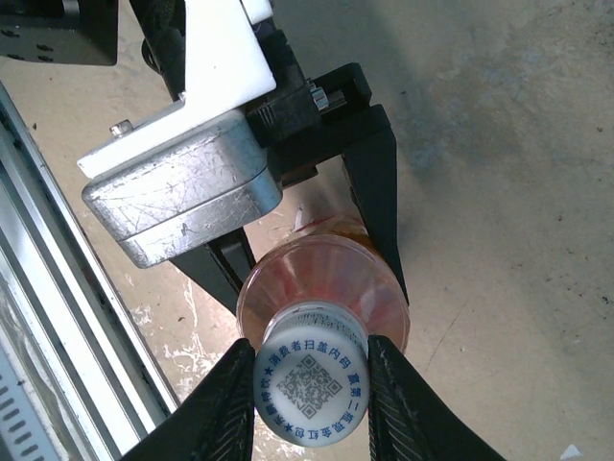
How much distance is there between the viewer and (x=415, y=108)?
269mm

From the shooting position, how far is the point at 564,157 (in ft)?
0.838

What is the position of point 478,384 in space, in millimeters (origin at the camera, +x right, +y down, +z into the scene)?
(121, 110, 264)

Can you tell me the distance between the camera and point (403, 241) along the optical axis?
0.888 feet

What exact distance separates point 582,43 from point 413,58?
4.44 inches

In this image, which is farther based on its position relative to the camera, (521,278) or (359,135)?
(521,278)

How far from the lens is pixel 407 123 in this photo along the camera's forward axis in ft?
0.885

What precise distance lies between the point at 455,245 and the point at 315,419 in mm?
207

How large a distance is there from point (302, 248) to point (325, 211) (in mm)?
146

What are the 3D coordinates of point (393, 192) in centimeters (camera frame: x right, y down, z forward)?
(3.4, -1.4, 14.7)

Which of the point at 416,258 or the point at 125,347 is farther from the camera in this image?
the point at 125,347

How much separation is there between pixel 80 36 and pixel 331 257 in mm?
134

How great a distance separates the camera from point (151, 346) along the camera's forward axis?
0.976 ft

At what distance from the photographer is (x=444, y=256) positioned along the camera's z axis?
10.50 inches

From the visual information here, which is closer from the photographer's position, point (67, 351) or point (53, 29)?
point (53, 29)

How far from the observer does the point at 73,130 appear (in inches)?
12.04

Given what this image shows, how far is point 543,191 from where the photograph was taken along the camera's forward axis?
0.257 meters

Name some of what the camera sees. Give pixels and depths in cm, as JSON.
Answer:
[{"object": "bottle", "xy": [326, 283], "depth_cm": 12.8}, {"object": "white cap", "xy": [312, 387], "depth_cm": 8.9}]
